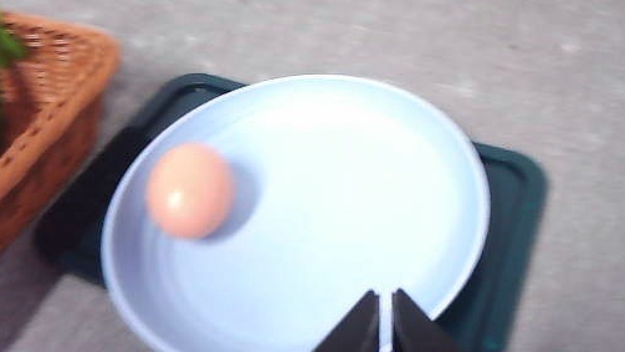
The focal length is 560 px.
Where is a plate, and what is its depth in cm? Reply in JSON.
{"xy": [363, 190], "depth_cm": 32.8}
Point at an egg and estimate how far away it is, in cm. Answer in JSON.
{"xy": [191, 184], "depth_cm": 28.6}
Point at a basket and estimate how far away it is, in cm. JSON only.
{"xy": [62, 138], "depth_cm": 32.3}
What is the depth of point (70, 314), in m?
0.297
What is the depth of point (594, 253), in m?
0.305
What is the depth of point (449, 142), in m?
0.323
